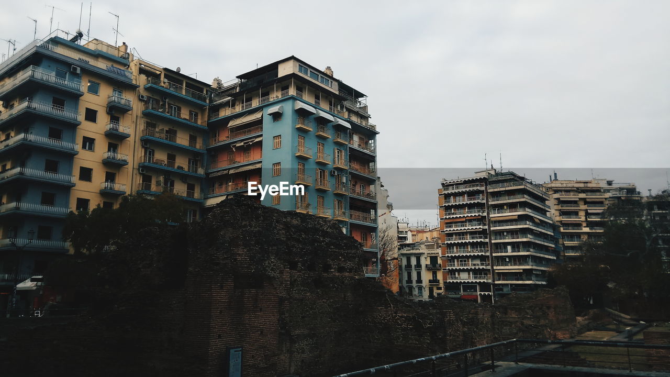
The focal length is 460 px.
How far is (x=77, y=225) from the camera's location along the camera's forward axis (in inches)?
1024

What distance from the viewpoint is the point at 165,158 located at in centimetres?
3975

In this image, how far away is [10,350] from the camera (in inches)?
515

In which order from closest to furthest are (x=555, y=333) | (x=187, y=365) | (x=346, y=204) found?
1. (x=187, y=365)
2. (x=555, y=333)
3. (x=346, y=204)

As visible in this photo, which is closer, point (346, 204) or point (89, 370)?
point (89, 370)

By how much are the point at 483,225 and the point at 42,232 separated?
48.5 meters

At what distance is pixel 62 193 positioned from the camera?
3228cm

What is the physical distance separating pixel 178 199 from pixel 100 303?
18064 mm

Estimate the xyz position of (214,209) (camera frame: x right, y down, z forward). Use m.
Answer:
(-3.58, 0.63, 13.49)

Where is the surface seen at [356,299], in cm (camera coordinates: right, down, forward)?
(81, 414, 1695)

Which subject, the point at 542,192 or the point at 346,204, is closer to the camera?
the point at 346,204

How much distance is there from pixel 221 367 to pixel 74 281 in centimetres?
1818

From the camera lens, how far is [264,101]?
39688 mm

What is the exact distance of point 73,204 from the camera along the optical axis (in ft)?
107

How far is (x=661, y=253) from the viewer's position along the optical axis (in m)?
47.2

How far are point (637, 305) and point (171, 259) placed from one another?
150ft

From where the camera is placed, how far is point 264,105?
129ft

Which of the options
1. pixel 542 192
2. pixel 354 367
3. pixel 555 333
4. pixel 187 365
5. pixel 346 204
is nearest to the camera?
pixel 187 365

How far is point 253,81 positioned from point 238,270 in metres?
32.7

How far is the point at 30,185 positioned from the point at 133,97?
1104 centimetres

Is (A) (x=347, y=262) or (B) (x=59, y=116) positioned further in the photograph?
(B) (x=59, y=116)

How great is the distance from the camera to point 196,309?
38.4 ft

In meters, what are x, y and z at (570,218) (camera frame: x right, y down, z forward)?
(37.78, 4.83, 73.06)
